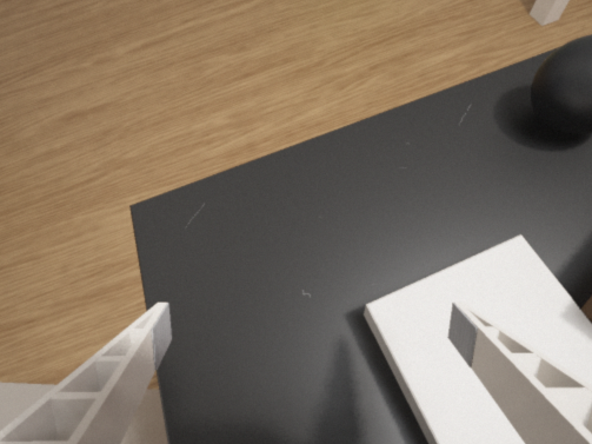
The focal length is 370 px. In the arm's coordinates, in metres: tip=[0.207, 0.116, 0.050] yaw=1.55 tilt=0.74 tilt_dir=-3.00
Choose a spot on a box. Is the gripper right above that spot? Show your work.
Box: pixel (452, 386)
Where the gripper would land, going straight down: (323, 350)
Offset right in the image ≈ 0.057 m
Offset up in the image ≈ -0.020 m
Image right, in the arm's axes = (cos(yaw), sin(yaw)) = (cos(1.55), sin(1.55)) = (0.021, 1.000)
Image up, in the arm's axes = (-sin(yaw), cos(yaw)) = (-1.000, 0.021)
Move = offset right × image right + offset up × image up = 0.057 × (0.021, 1.000) + (-0.020) × (-1.000, 0.021) = (0.021, 0.057) m
Goal = tip + move = (0.207, 0.116) + (0.021, 0.057) = (0.228, 0.173) m
Length of the move = √(0.021² + 0.057²) = 0.061 m
Lined up (within 0.02 m)? 0.061 ≥ 0.02, so no
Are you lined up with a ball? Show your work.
Ball: pixel (591, 84)
Where the gripper would land, going straight down: (323, 350)
Offset right in the image ≈ 0.153 m
Offset up in the image ≈ 0.128 m
Image right, in the arm's axes = (cos(yaw), sin(yaw)) = (cos(1.55), sin(1.55)) = (0.021, 1.000)
Image up, in the arm's axes = (-sin(yaw), cos(yaw)) = (-1.000, 0.021)
Move = offset right × image right + offset up × image up = 0.153 × (0.021, 1.000) + 0.128 × (-1.000, 0.021) = (-0.125, 0.156) m
Goal = tip + move = (0.207, 0.116) + (-0.125, 0.156) = (0.082, 0.272) m
Length of the move = √((-0.125)² + 0.156²) = 0.200 m
Lined up (within 0.02 m)? 0.200 ≥ 0.02, so no
